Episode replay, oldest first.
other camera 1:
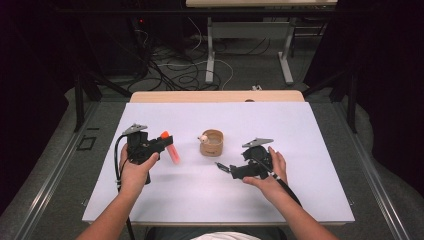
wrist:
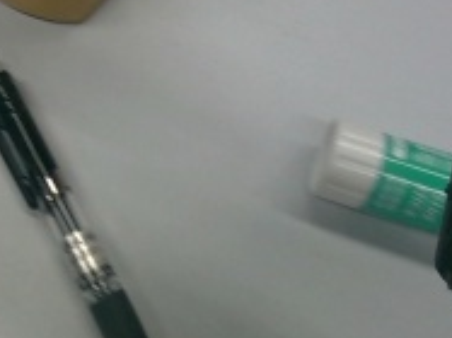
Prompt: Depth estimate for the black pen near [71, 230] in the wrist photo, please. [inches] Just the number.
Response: 6.2

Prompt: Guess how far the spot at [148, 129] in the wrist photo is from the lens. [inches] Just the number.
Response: 7.1

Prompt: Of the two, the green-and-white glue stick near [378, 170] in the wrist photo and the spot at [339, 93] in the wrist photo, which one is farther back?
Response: spot at [339, 93] in the wrist photo

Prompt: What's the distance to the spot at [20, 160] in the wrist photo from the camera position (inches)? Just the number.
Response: 6.4

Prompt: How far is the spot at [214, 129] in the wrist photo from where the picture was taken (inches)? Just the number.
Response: 7.2

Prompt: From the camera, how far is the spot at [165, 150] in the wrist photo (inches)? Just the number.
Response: 7.0

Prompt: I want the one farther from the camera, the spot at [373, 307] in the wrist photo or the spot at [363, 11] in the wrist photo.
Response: spot at [363, 11] in the wrist photo

